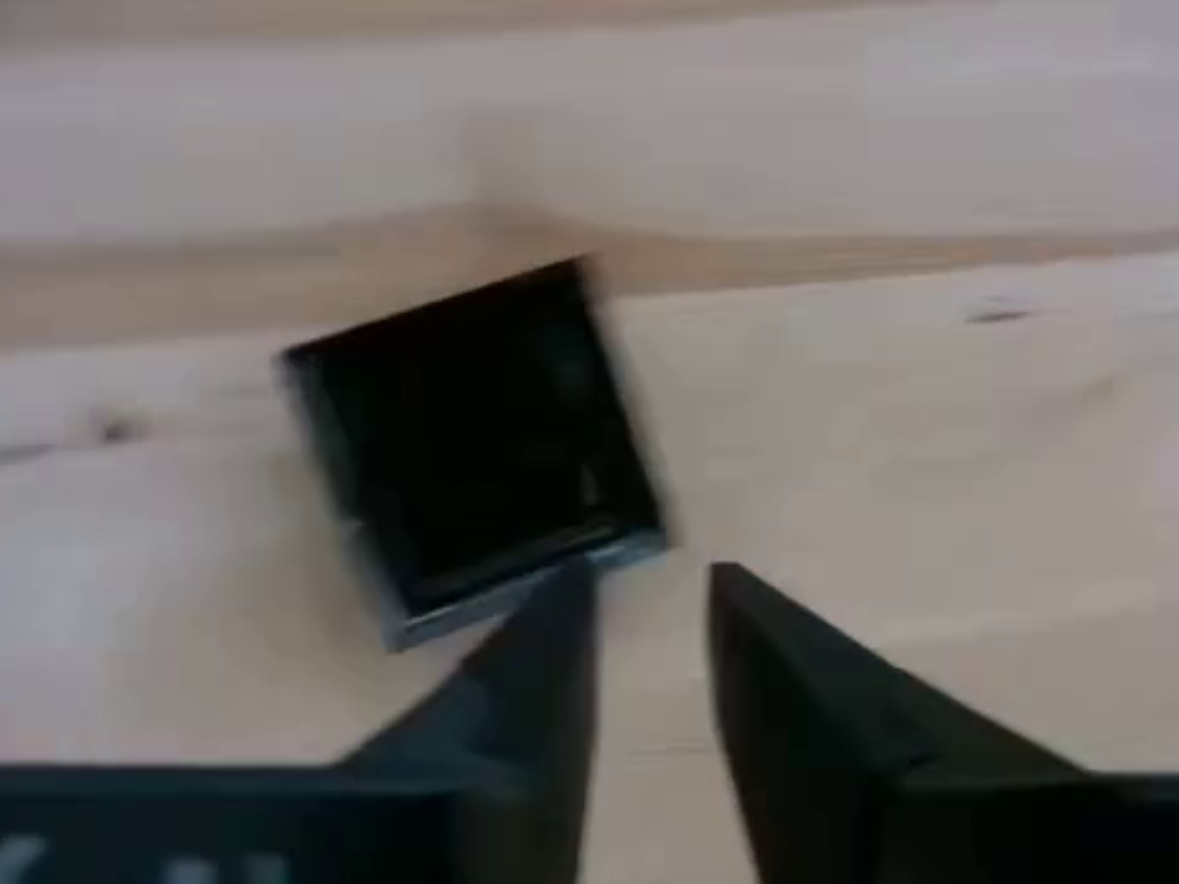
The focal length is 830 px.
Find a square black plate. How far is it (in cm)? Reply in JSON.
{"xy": [476, 443], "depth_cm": 17.6}
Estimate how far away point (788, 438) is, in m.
0.199
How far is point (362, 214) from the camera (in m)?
0.177
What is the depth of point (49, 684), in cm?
17.1
